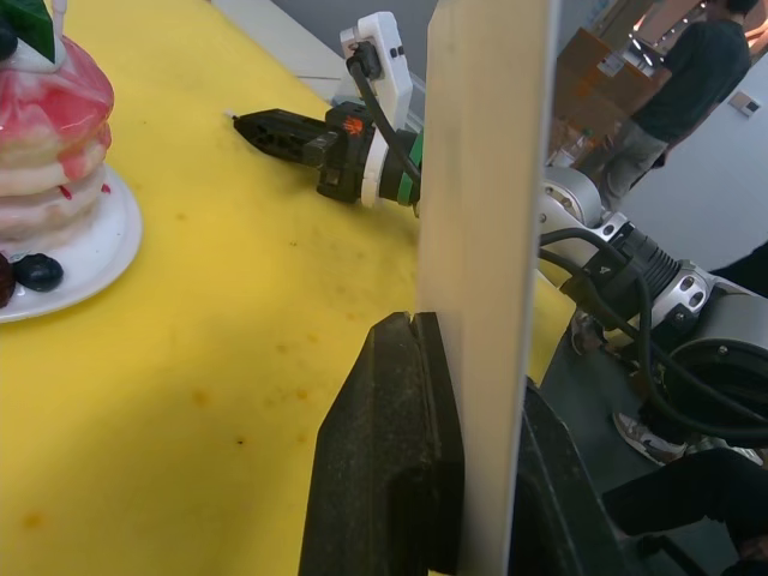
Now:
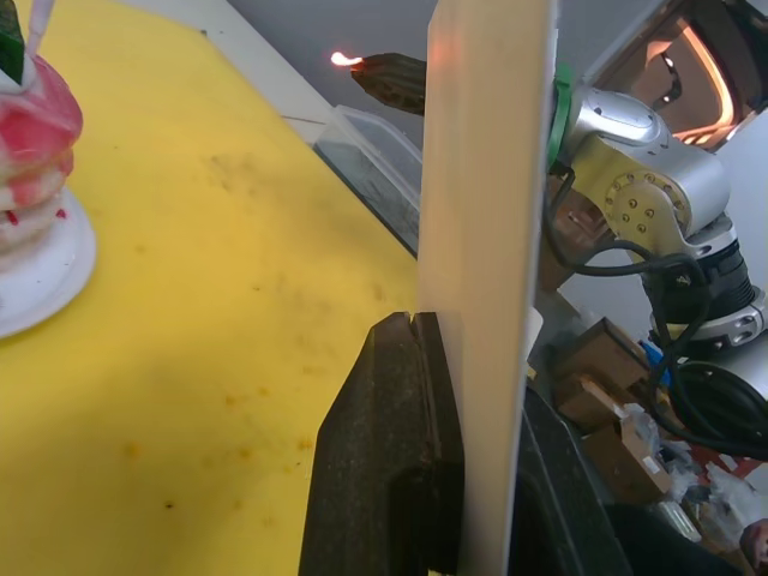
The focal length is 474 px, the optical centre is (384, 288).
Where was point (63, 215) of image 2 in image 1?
[107, 189]
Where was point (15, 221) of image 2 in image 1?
[68, 195]
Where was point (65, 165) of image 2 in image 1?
[104, 137]
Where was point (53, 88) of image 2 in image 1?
[82, 64]
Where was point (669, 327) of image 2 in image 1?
moved
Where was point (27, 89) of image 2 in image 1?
[60, 67]
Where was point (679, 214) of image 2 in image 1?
moved
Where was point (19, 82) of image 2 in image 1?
[52, 60]
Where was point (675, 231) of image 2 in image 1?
moved
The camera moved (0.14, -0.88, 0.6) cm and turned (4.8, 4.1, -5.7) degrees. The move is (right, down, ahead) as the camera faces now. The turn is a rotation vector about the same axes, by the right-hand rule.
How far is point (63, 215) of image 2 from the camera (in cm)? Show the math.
Match in image 1: (107, 189)
Lens distortion: small
With the camera's turn undone = (107, 189) rotated by (-4.8, -4.1, 5.7) degrees = (74, 197)
Parallax in y = 197 - 215 = -18 px
Pixels from centre = 197 - 288 = -91 px
Depth = (focal length * move down - pixels from centre * move ahead) / parallax = (474 * (-0.88) - (-91) * 0.6) / (-18) = (-417.12 - (-54.6)) / (-18) = -362.52 / (-18) = 20.1 cm
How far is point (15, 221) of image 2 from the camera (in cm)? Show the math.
Match in image 1: (68, 195)
Lens distortion: small
With the camera's turn undone = (68, 195) rotated by (-4.8, -4.1, 5.7) degrees = (32, 198)
Parallax in y = 198 - 221 = -23 px
Pixels from centre = 198 - 288 = -90 px
Depth = (focal length * move down - pixels from centre * move ahead) / parallax = (474 * (-0.88) - (-90) * 0.6) / (-23) = (-417.12 - (-54)) / (-23) = -363.12 / (-23) = 15.8 cm
